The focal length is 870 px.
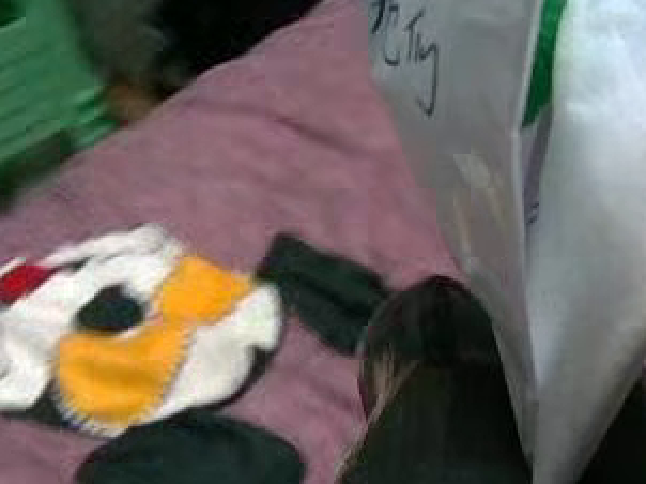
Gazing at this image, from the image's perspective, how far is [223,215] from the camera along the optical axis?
0.571m

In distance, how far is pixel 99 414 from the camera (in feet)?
1.465

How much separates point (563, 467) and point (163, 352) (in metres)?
0.431

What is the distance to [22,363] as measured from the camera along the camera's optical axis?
18.75 inches

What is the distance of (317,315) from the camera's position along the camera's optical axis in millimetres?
496

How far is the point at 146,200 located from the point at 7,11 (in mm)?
603

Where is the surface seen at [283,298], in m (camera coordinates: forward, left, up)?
(0.503, 0.021, -0.033)

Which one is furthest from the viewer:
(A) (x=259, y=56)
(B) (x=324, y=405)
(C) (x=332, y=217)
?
(A) (x=259, y=56)

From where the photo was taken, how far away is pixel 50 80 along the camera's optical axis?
114.2cm

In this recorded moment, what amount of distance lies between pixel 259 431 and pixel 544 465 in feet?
1.256

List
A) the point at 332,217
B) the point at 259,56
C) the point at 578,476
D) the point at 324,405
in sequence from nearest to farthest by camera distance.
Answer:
the point at 578,476 → the point at 324,405 → the point at 332,217 → the point at 259,56

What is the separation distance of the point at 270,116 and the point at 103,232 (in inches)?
6.52

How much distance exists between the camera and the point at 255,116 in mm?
665

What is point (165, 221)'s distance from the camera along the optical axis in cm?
56.9

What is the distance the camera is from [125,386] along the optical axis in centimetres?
45.9

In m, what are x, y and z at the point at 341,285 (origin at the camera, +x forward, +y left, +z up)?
(0.515, -0.012, -0.026)

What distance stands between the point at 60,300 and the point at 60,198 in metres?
0.107

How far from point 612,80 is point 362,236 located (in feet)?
1.635

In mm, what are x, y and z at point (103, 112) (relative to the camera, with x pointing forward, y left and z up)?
(1237, 290, 172)

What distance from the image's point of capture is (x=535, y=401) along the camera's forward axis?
0.061 metres

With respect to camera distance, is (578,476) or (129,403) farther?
(129,403)

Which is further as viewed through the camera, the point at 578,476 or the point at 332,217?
the point at 332,217
